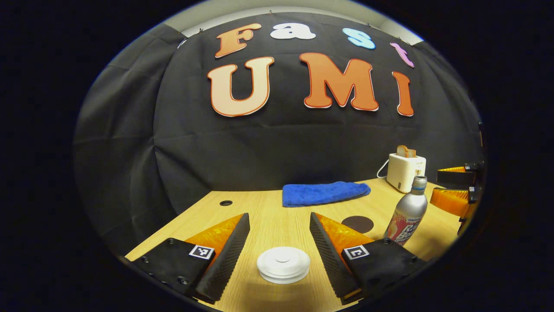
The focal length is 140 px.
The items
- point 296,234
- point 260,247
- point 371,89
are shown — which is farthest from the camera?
point 371,89

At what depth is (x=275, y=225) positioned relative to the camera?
1.204 ft

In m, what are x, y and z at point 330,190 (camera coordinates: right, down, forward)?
(0.218, 0.144, 0.521)

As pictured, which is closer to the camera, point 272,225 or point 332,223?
point 332,223

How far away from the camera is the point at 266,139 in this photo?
0.578 m

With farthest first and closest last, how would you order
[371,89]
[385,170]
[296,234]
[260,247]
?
1. [385,170]
2. [371,89]
3. [296,234]
4. [260,247]

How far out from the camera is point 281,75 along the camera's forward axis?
0.491 metres

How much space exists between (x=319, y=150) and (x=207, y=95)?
1.910 ft

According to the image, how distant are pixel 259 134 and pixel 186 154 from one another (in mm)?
378

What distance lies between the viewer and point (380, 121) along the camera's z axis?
482 mm

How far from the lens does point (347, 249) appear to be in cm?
6.4

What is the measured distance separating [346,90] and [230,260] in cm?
64.9

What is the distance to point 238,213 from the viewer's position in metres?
0.447

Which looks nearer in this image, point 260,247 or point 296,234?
point 260,247

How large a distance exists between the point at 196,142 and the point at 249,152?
0.263 m

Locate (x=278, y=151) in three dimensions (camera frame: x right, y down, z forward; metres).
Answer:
(0.003, -0.035, 0.592)

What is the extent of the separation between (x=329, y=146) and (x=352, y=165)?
6.37 inches

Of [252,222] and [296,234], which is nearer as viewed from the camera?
[296,234]

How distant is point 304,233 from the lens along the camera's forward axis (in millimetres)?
314

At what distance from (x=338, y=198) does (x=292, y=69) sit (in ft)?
2.057

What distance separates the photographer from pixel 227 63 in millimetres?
483

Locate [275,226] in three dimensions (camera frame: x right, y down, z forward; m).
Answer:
(-0.004, 0.224, 0.361)

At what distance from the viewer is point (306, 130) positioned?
1.805 feet
